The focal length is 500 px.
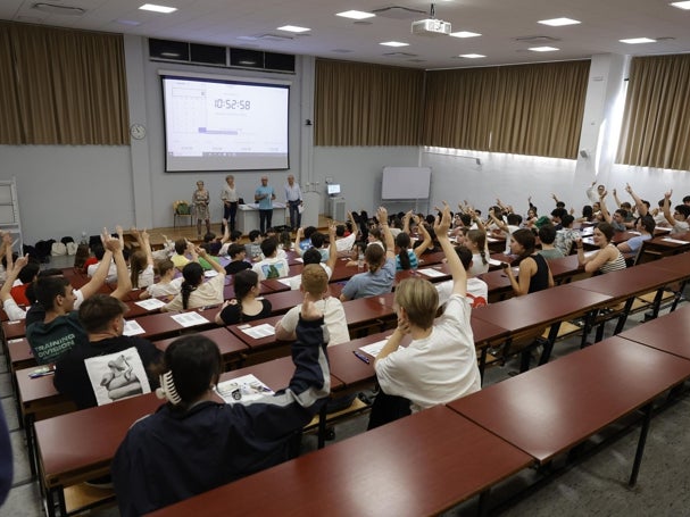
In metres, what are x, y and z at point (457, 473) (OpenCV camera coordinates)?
(0.42, 0.80, 1.85)

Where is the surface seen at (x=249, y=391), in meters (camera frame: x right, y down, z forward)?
(-0.47, 0.65, 2.44)

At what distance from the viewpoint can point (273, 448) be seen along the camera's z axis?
5.67 feet

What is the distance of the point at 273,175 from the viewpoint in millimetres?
11928

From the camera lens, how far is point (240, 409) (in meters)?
1.67

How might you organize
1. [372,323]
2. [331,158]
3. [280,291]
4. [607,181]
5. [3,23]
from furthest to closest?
[331,158], [607,181], [3,23], [280,291], [372,323]

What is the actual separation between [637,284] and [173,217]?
9.09 m

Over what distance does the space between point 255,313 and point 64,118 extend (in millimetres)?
7754

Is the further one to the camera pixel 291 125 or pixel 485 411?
pixel 291 125

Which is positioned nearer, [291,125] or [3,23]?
[3,23]

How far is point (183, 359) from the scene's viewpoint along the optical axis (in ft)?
5.14

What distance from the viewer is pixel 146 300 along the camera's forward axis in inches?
174

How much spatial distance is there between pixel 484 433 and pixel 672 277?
3666mm

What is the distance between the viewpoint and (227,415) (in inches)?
63.9

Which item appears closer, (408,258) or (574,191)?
(408,258)

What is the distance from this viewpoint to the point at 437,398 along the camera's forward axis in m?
2.34

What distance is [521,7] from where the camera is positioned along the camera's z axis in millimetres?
5977

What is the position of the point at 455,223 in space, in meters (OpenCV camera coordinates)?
(2.00, -0.64, 9.03)

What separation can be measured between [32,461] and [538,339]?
3651 mm

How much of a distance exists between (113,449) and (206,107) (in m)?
9.65

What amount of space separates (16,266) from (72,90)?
22.0ft

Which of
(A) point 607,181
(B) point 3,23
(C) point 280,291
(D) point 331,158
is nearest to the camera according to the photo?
(C) point 280,291

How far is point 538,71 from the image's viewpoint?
11.3 metres
